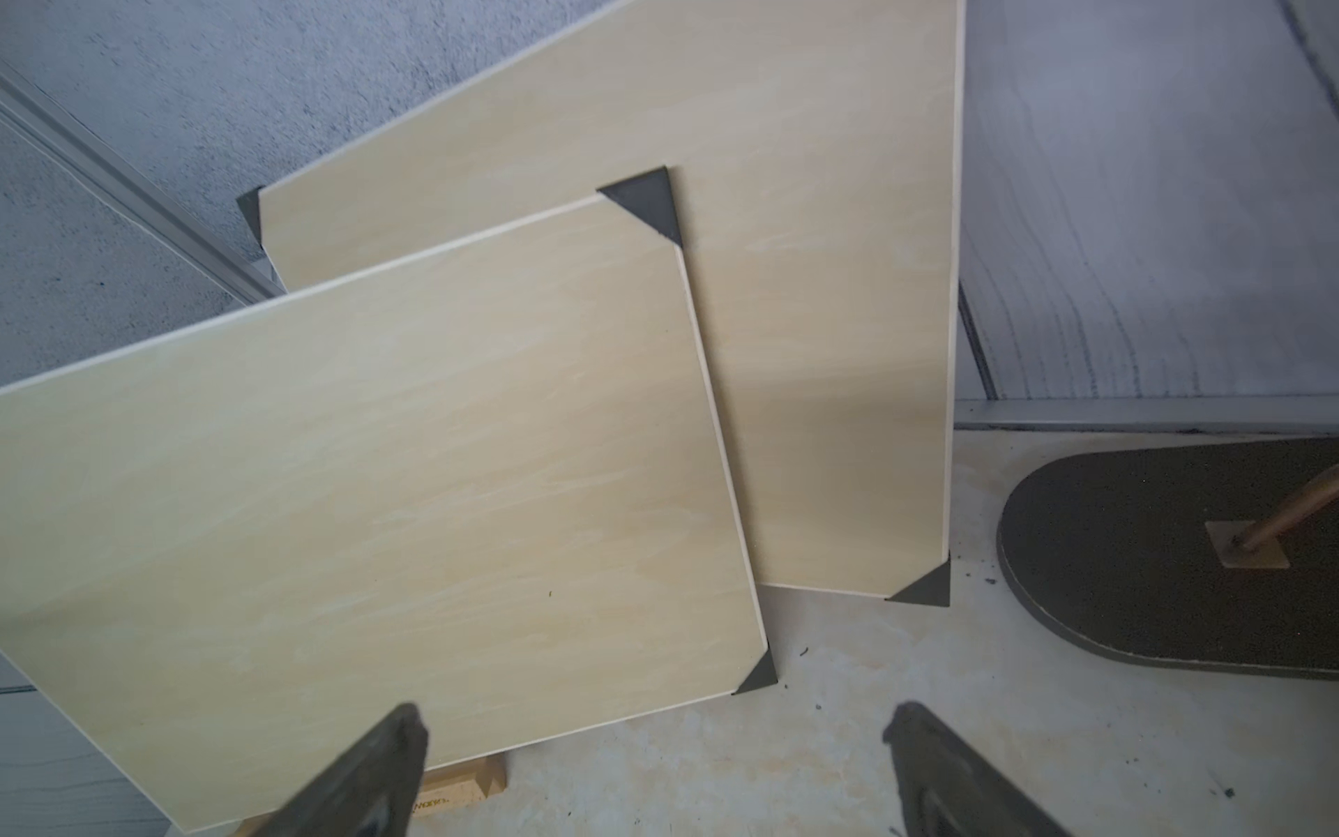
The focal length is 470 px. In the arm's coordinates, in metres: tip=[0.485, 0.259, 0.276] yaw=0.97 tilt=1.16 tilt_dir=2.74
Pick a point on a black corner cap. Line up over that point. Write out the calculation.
Black corner cap: pixel (644, 193)
Going straight down, the gripper lands at: (834, 789)
Offset right in the image ≈ -0.005 m
Offset up in the image ≈ 0.175 m
Image right, in the arm's axes = (cos(yaw), sin(yaw)) = (cos(0.97), sin(0.97)) = (0.565, 0.825)
Image up, in the arm's axes = (-sin(yaw), cos(yaw)) = (-0.825, 0.565)
Move = offset right * image right + offset up * image up = -0.005 * (0.565, 0.825) + 0.175 * (-0.825, 0.565) = (-0.147, 0.095) m
New position = tip + move = (0.485, 0.259) + (-0.147, 0.095) = (0.338, 0.354) m
Distance to move = sqrt((-0.147)^2 + 0.095^2) = 0.175 m
Lined up before the move (within 0.02 m)? 0.175 >= 0.02, so no
